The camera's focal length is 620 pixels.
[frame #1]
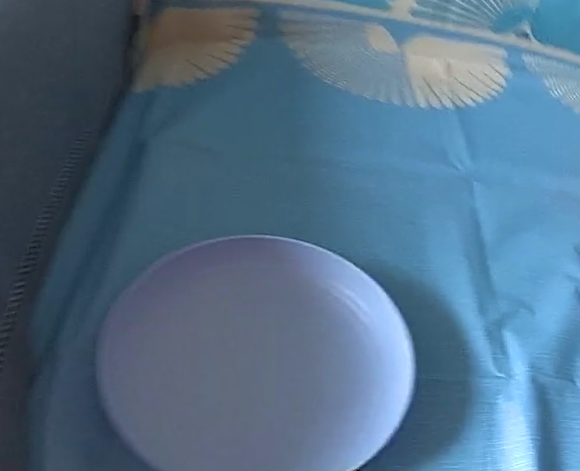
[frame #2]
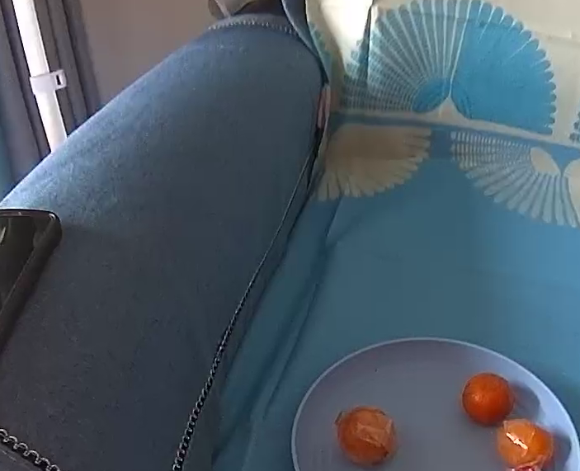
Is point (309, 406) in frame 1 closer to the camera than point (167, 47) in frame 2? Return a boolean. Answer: true
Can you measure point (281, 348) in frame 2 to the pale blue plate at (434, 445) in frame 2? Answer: 151 millimetres
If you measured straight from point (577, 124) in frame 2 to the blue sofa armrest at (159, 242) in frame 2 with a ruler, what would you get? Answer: 546 millimetres
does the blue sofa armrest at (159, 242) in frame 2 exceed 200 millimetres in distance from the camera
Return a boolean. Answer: true
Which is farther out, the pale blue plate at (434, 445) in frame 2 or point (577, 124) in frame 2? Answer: point (577, 124) in frame 2
